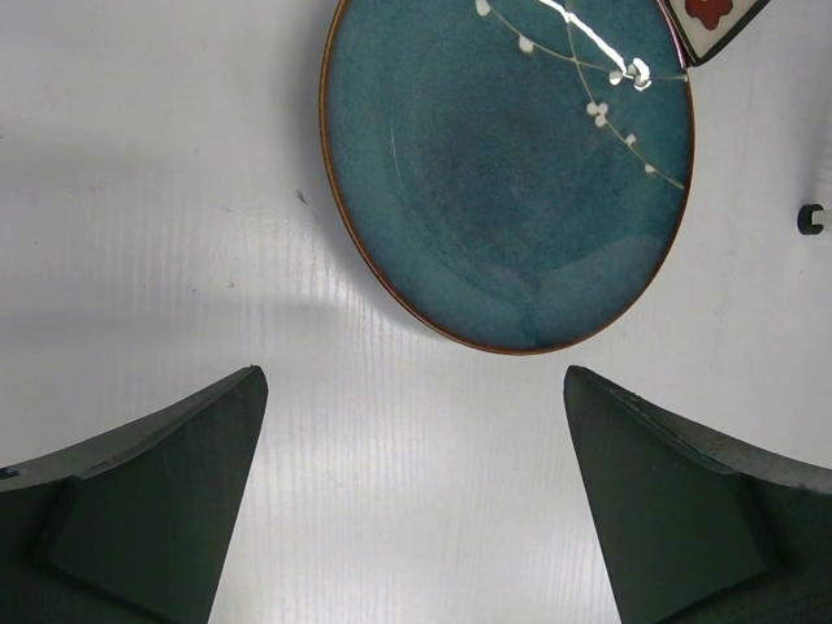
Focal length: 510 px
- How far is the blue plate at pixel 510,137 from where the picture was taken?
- 26.3cm.
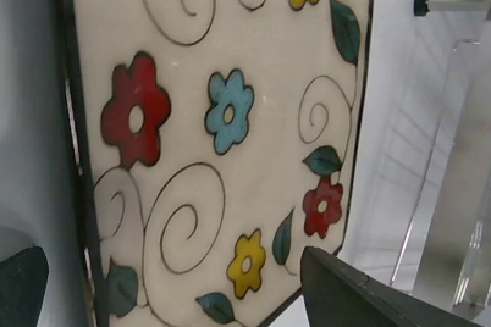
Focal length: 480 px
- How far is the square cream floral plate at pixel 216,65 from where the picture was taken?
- 18.1cm.
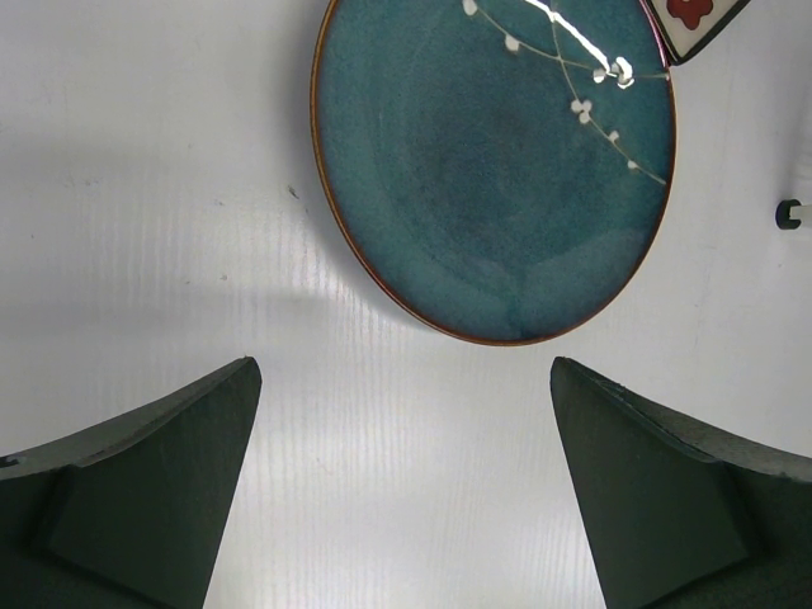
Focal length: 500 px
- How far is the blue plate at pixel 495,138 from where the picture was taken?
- 26.4cm.
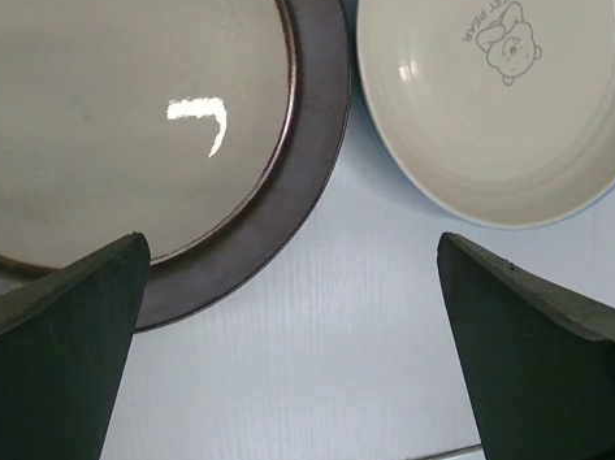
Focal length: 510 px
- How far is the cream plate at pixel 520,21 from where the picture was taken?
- 28.4cm.
